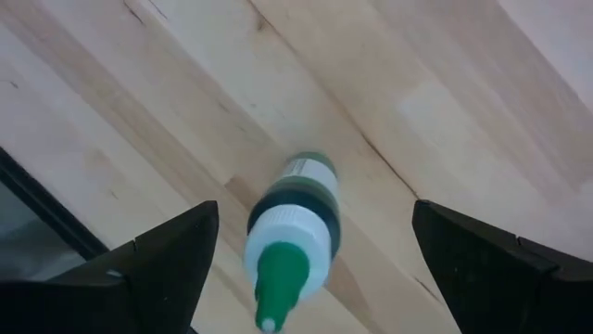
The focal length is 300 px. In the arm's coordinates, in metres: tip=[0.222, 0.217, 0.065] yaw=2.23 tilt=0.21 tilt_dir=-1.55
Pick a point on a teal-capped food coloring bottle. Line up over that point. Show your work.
Teal-capped food coloring bottle: pixel (292, 223)
Where the gripper would land: (323, 217)
Offset right in the image ~ -0.008 m
Offset up in the image ~ 0.006 m
Image right, in the arm's axes = (cos(yaw), sin(yaw)) = (cos(2.23), sin(2.23)) = (-0.612, 0.790)
Image up, in the arm's axes = (-sin(yaw), cos(yaw)) = (-0.790, -0.612)
Move = offset right * image right + offset up * image up = -0.008 * (-0.612, 0.790) + 0.006 * (-0.790, -0.612) = (0.000, -0.010) m
Target = tip + move = (0.222, 0.217) + (0.000, -0.010) = (0.222, 0.207) m
Distance to move = sqrt(0.000**2 + (-0.010)**2) = 0.010 m
Lined up before the move (within 0.02 m)? 0.010 < 0.02, so yes
